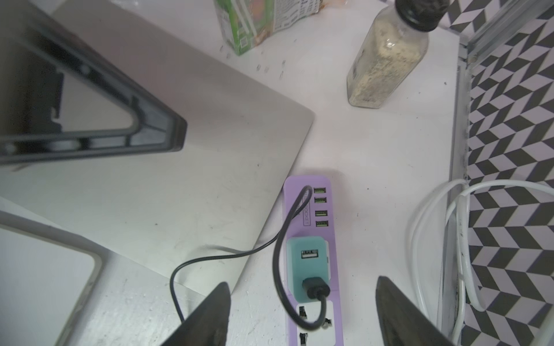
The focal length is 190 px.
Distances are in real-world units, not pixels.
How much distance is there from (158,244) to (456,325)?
35.0 cm

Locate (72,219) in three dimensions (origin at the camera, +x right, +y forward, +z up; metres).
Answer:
(-0.201, 0.181, -0.035)

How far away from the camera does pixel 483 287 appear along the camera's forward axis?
0.241 metres

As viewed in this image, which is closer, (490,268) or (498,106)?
(490,268)

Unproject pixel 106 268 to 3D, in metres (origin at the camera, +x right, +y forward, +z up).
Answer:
(-0.170, 0.181, -0.078)

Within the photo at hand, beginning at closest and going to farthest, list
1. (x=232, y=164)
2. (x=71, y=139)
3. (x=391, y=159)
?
1. (x=71, y=139)
2. (x=232, y=164)
3. (x=391, y=159)

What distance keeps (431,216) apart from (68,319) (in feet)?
1.293

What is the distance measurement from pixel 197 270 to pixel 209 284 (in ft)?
0.054

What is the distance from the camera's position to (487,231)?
25.6 cm

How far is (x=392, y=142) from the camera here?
27.7cm

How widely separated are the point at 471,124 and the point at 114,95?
1.489 ft

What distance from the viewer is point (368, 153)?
265mm

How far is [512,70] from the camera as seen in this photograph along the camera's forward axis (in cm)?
29.5

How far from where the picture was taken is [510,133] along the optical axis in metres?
0.272

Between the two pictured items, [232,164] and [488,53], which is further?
[488,53]

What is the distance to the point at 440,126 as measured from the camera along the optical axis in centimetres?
30.3

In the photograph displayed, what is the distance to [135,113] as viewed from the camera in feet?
0.270
